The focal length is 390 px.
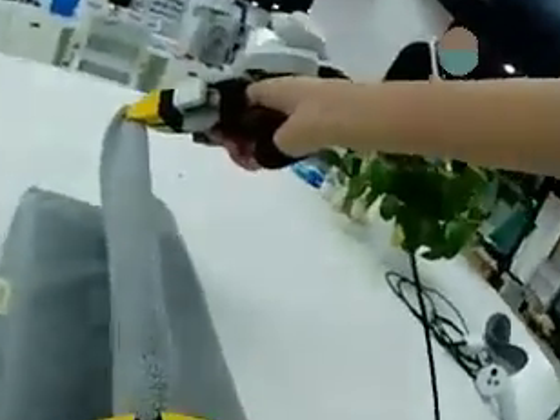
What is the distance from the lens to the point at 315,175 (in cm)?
110.7

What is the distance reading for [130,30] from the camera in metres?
2.473

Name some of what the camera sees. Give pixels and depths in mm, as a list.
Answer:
- grey towel [48,344]: 227 mm

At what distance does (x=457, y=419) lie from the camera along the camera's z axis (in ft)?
1.553

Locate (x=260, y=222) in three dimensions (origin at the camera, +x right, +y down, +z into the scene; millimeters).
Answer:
(-33, 21, 656)

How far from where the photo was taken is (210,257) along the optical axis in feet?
1.532

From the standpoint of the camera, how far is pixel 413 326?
658mm

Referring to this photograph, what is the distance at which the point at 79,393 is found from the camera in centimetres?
20.9

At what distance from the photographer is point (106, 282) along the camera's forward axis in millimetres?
317

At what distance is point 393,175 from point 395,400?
530mm

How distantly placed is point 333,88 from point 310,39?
0.080 m

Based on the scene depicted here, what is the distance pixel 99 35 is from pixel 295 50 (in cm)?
266.0

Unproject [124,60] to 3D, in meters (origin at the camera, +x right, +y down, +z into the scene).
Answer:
(-1.065, -1.115, 2.505)

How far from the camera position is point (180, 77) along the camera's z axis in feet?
8.895

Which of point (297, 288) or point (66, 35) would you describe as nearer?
point (297, 288)

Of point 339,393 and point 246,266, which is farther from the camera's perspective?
point 246,266

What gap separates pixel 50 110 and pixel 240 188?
1.318 ft

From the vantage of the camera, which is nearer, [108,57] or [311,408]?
[311,408]
